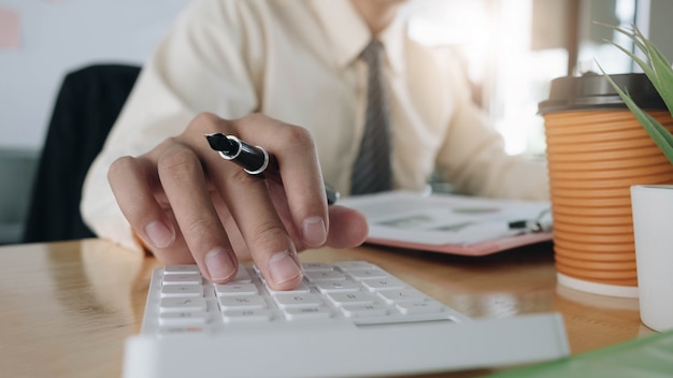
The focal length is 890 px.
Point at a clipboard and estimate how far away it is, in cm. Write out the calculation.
Position in the image: (453, 221)
Edge pixels: (339, 202), (552, 226)
Apparent size = √((552 − 339)² + (226 − 202)²) = 214 px
True size ≈ 20.1 cm
Distance = focal length × true size / apparent size = 890 × 20.1 / 214 = 83.6 cm
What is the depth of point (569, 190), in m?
0.624
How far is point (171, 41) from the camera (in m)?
1.141
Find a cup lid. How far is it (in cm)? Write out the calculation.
Position in the image: (600, 92)
Edge pixels: (540, 102), (656, 90)
Apparent size = √((656 − 540)² + (102 − 90)²) = 117 px
True size ≈ 7.8 cm
Distance = focal length × true size / apparent size = 890 × 7.8 / 117 = 59.3 cm
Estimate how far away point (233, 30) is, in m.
1.161
